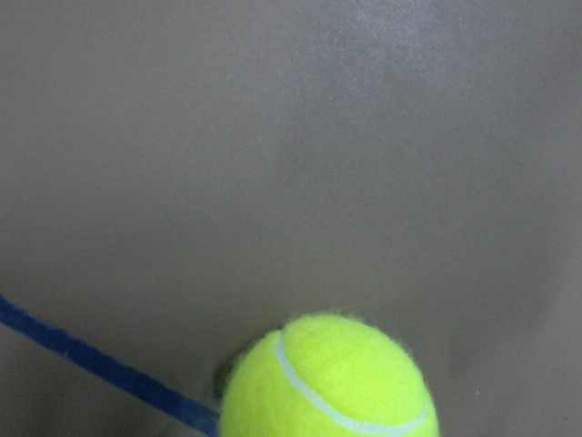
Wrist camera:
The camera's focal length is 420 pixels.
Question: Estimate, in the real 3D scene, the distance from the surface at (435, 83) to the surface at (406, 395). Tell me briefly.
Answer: About 0.113 metres.

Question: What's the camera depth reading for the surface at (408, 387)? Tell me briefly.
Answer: Approximately 0.123 metres.

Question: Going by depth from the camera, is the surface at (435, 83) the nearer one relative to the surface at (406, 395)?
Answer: No.

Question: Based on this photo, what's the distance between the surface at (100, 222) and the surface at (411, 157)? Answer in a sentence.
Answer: That's roughly 0.122 metres.

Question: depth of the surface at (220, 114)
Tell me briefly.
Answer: About 0.158 metres.

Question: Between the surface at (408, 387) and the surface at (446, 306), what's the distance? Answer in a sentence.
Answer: It comes to 0.057 metres.

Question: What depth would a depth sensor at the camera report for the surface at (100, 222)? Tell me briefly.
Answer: Estimated at 0.159 metres.

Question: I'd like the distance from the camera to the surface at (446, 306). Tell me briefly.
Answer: About 0.170 metres from the camera.

